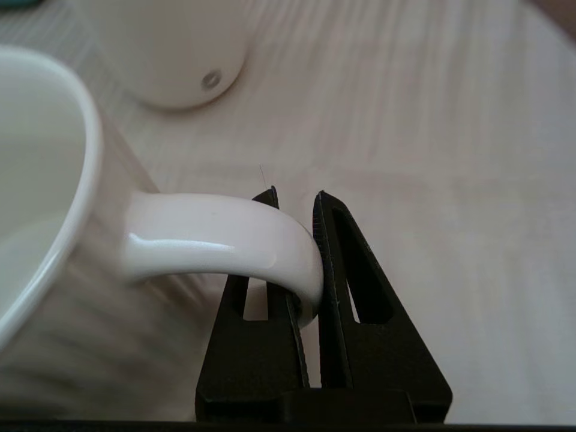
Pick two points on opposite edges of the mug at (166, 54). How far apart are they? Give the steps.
Actual size ~ 6.8 cm
Endpoints: (102, 54), (245, 54)
Apparent size = 245 - 102 = 143 px
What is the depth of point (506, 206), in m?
0.157
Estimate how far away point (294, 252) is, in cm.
8.2
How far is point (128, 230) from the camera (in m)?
0.076
